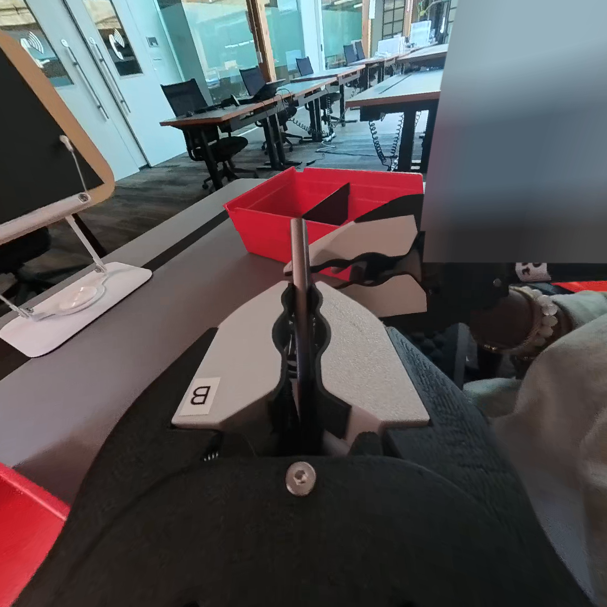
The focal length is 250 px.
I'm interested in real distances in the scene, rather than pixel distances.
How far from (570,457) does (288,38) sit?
6.611 m

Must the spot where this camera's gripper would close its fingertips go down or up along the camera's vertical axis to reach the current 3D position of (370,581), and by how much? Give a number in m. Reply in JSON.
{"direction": "down", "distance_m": 0.051}

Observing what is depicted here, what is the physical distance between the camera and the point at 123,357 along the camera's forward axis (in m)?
0.363

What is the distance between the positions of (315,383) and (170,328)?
0.382 meters

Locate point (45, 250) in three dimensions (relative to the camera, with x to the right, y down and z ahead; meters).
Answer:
(-1.572, -0.321, 1.551)

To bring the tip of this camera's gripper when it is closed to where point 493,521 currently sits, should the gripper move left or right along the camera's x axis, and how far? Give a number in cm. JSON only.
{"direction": "right", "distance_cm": 3.3}

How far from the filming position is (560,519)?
164mm

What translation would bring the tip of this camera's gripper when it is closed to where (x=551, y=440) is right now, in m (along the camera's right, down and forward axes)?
(0.185, 0.112, 0.046)

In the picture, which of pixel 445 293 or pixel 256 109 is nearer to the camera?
pixel 445 293

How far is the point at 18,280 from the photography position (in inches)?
62.71

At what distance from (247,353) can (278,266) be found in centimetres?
39.7

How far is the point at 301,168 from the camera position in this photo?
10.502 ft

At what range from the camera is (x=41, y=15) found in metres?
3.047

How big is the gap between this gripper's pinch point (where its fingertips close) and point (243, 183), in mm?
849

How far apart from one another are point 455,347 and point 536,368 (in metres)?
0.068

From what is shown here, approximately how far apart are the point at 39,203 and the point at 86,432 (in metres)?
0.339

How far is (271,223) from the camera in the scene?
16.22 inches

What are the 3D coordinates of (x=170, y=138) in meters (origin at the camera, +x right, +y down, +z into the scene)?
(-2.420, -3.003, 4.648)

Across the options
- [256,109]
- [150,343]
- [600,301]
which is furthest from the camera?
[256,109]

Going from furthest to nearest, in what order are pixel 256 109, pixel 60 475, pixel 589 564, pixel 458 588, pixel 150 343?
pixel 256 109 → pixel 150 343 → pixel 60 475 → pixel 589 564 → pixel 458 588

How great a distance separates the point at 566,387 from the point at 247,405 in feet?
0.820

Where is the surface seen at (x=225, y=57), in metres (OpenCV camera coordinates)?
(-1.373, -4.338, 4.488)

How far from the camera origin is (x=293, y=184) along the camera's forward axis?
0.575 m

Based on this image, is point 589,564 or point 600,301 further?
point 600,301

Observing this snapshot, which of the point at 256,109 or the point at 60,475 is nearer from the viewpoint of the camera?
the point at 60,475

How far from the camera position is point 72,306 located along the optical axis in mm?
460

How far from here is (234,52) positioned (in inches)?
177.52
